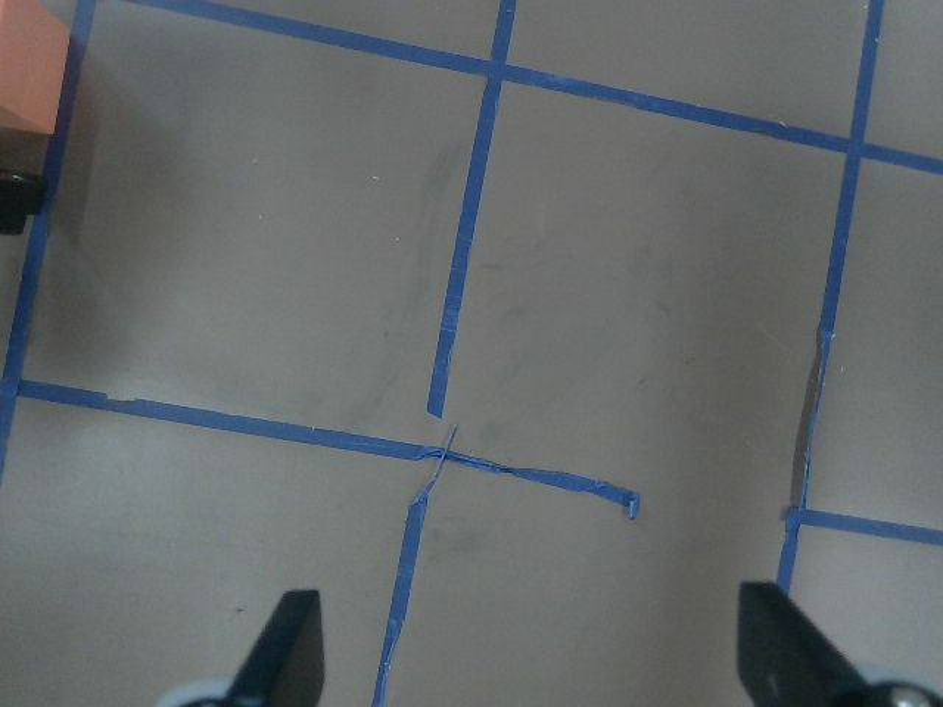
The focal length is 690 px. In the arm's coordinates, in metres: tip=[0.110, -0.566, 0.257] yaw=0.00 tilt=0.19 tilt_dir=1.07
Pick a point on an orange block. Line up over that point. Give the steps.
Orange block: at (34, 37)
Where the gripper would land: (456, 473)
Error right in the image ≈ -0.227 m
Error up in the image ≈ 0.245 m
Image right, in the arm's axes = (cos(yaw), sin(yaw)) = (cos(0.00), sin(0.00)) = (1.000, 0.000)
Image up, in the arm's axes = (-sin(yaw), cos(yaw)) = (0.000, 1.000)
Move = error right · image right + error up · image up = -0.227 · (1.000, 0.000) + 0.245 · (0.000, 1.000) = (-0.227, 0.245) m
Target = tip + move = (0.110, -0.566) + (-0.227, 0.245) = (-0.117, -0.321) m
Distance to move = √((-0.227)² + 0.245²) = 0.334 m
Lined up to begin with (within 0.02 m)? 0.334 ≥ 0.02, so no
